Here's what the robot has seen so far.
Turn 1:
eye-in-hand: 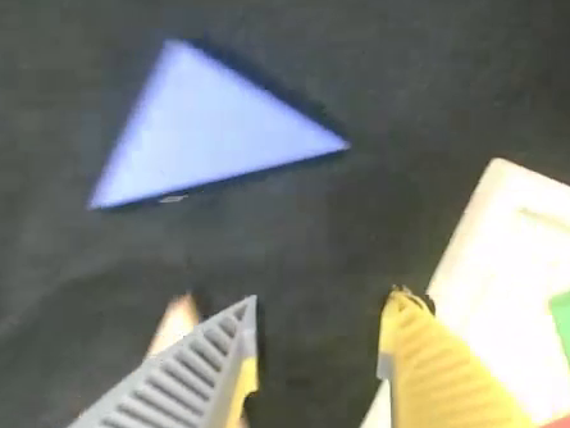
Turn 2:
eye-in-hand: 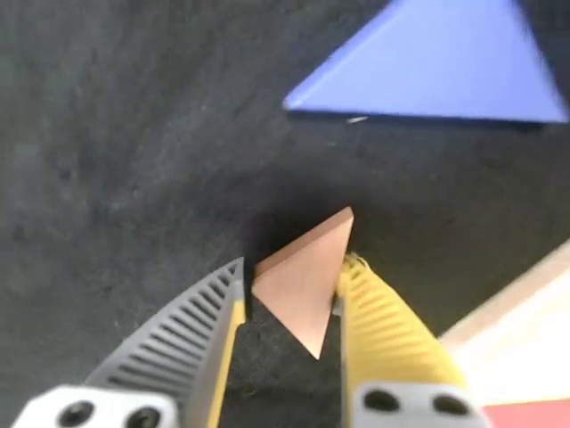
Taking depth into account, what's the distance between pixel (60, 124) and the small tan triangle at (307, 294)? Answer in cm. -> 8
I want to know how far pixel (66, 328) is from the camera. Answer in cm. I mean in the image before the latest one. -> 16
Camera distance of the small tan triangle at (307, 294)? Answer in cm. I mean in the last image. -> 12
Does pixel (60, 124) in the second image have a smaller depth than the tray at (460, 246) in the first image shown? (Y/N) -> Y
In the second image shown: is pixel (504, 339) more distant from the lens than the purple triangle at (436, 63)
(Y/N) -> Y
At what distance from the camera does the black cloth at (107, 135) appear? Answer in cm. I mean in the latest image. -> 11
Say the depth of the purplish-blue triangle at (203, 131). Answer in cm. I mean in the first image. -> 13
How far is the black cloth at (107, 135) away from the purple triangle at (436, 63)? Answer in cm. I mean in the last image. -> 8
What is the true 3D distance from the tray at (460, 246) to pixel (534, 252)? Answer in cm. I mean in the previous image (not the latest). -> 2
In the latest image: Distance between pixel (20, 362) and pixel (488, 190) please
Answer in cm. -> 17
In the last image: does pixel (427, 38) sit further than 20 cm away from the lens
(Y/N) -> N
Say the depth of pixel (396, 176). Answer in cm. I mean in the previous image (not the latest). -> 15
